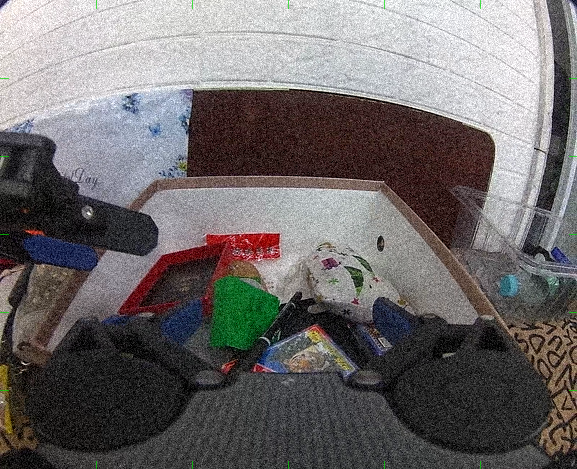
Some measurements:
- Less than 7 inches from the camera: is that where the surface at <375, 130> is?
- No.
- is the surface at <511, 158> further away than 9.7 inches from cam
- Yes.
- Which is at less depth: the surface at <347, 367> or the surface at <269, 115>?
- The surface at <347, 367>.
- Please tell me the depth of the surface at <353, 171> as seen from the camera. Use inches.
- 14.2 inches.
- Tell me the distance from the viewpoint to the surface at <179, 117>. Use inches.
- 12.4 inches.
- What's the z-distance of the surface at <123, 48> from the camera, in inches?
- 10.9 inches.
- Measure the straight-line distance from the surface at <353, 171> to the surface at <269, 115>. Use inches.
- 5.4 inches.
